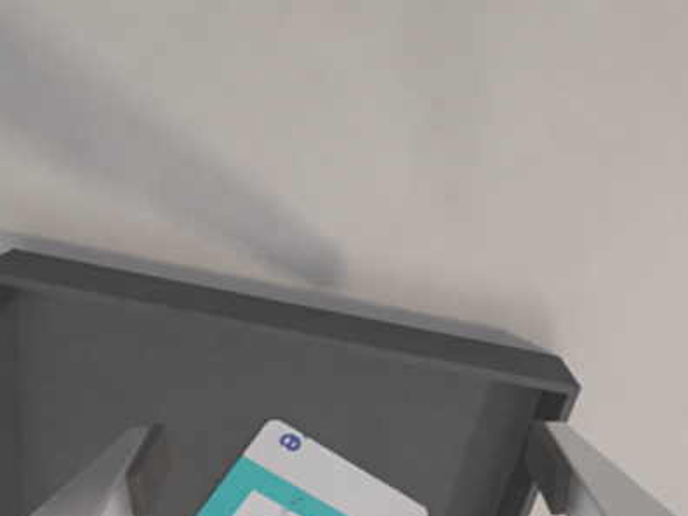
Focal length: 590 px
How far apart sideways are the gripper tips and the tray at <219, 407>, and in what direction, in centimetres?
Probably 3.4 centimetres left.
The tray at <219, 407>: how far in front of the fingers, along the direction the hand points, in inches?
Approx. 1.7 inches.
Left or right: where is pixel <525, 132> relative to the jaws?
Hmm, right.
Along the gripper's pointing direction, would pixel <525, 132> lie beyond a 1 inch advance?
Yes.
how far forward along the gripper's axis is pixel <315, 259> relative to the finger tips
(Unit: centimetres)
Close to 4.4 centimetres.
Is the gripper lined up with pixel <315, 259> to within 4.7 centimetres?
Yes.
